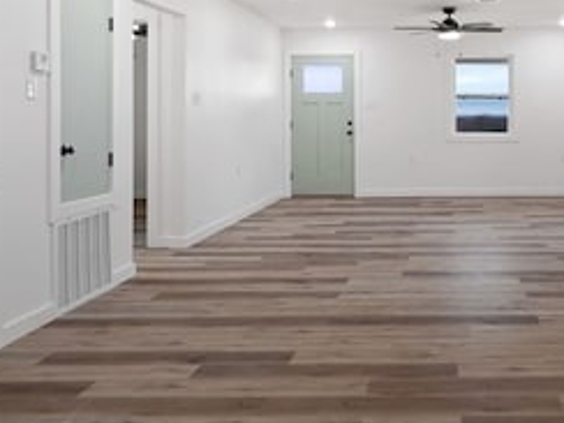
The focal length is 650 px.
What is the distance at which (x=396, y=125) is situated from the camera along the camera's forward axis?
9544mm

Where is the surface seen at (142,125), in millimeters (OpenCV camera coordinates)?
(-2027, -1374, 10744)

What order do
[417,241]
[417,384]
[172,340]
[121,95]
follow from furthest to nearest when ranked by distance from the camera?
[417,241] > [121,95] > [172,340] > [417,384]

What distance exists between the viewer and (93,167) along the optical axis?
4863mm

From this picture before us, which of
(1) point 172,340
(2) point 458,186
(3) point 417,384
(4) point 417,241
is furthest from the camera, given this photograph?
(2) point 458,186

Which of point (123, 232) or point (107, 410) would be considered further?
point (123, 232)

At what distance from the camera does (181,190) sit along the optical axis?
6505 mm

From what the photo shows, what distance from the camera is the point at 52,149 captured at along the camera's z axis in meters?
4.35

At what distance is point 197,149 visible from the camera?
666cm

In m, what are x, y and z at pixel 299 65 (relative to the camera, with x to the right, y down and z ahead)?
(0.28, -2.17, 9.70)

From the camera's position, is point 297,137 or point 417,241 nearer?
point 417,241

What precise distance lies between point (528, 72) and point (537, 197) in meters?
1.85

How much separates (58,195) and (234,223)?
3.41 m

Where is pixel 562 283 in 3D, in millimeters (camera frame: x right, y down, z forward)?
(2046, 541, 4551)

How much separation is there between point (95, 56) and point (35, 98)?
2.38ft

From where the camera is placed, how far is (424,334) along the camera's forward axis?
3.73 meters

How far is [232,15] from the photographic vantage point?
745 cm

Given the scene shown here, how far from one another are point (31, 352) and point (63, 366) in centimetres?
34

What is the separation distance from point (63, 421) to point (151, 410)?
33 cm

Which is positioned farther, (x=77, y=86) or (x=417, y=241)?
(x=417, y=241)

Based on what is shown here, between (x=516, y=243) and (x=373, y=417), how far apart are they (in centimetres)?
367

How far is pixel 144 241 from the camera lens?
7010 millimetres

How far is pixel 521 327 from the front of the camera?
3700 millimetres
